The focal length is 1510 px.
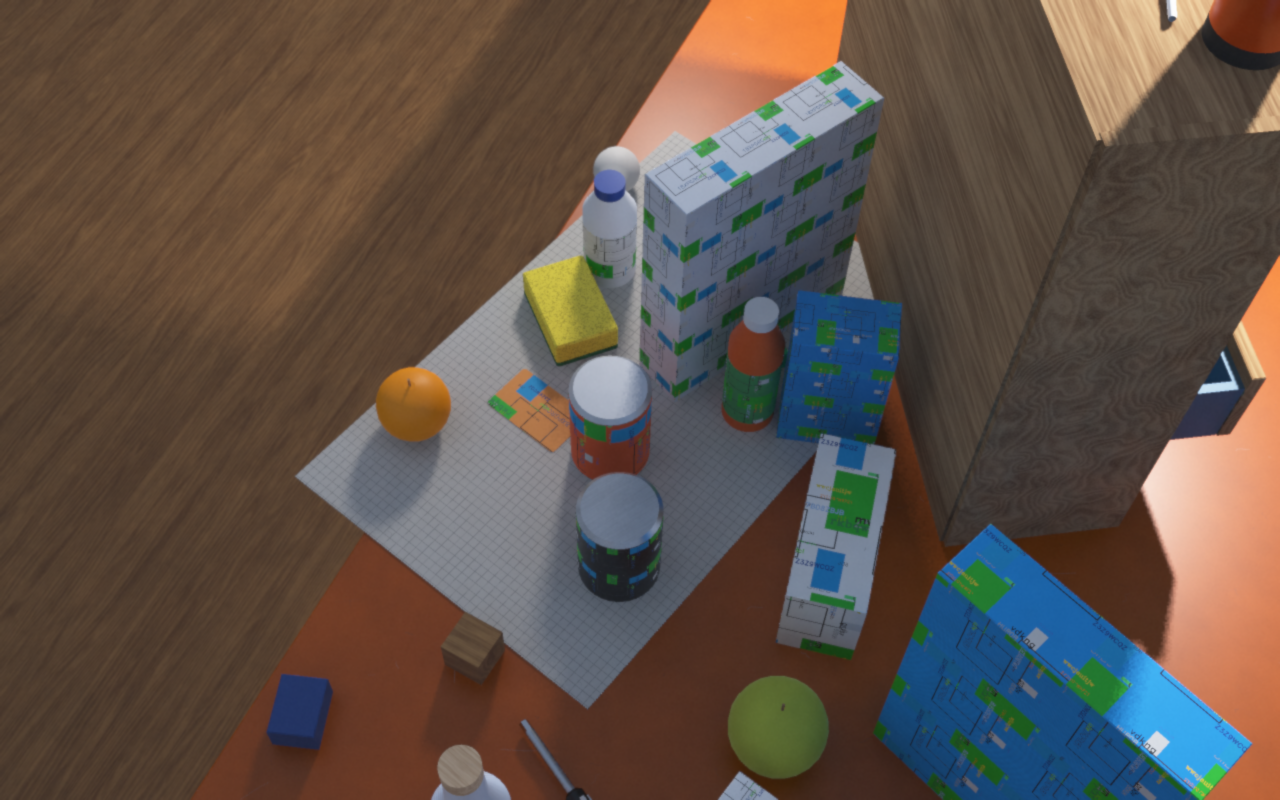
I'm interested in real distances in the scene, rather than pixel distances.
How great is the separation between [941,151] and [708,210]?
20.1 centimetres

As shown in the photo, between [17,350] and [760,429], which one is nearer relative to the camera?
[760,429]

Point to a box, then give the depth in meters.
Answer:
(837,547), 1.264 meters

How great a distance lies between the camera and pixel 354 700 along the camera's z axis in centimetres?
128.5

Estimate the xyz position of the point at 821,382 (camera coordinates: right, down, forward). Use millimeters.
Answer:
(162, -16, 1345)

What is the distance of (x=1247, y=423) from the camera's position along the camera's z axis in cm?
145.3

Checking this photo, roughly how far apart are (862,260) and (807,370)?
0.262 metres

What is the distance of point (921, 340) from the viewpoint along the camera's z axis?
136.8 centimetres

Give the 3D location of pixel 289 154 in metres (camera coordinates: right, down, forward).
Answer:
(-0.616, -0.431, 2.647)

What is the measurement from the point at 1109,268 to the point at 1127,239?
0.031 meters

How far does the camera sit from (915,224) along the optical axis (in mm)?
1349

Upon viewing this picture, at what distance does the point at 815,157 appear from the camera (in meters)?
1.290

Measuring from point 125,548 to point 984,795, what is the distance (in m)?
1.467

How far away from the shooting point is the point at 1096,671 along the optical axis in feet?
3.231

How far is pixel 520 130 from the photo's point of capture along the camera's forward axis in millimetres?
2687

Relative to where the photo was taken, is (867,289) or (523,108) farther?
(523,108)

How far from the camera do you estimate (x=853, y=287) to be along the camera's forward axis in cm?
153.3

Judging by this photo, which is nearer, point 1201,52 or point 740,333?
point 1201,52
